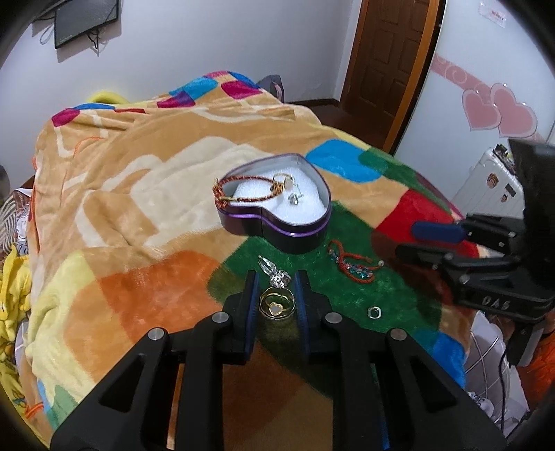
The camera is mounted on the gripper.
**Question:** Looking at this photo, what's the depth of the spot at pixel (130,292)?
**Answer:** 12.2 cm

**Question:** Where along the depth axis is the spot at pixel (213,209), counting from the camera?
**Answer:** 20.6 cm

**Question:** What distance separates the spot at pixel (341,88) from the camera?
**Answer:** 179.0 cm

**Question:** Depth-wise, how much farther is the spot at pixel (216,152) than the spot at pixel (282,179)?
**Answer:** 6.3 cm

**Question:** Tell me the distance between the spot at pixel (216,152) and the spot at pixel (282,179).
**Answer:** 12.0 cm

